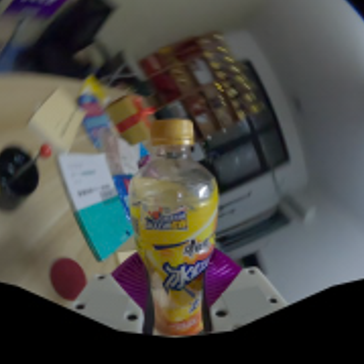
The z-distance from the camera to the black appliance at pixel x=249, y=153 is 3.5 meters.
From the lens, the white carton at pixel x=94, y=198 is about 0.4 meters away.
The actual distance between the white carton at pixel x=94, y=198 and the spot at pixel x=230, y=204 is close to 3.8 meters.
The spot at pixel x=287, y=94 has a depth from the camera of 2.8 meters.
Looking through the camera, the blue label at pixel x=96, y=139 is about 0.5 meters away.
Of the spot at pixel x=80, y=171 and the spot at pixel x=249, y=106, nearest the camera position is the spot at pixel x=80, y=171.
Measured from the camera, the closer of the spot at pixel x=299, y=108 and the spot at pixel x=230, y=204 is the spot at pixel x=299, y=108.
